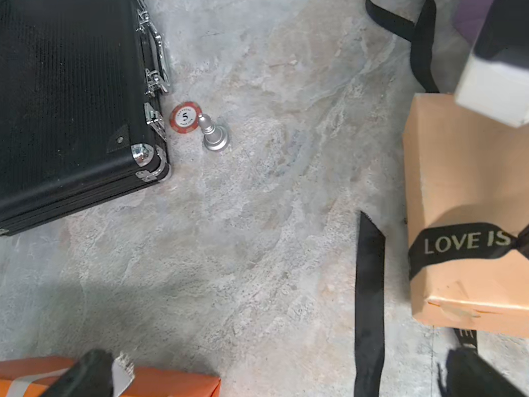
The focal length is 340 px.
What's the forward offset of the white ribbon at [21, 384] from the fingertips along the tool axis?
It's 72 millimetres.
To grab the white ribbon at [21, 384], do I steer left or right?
The answer is left.
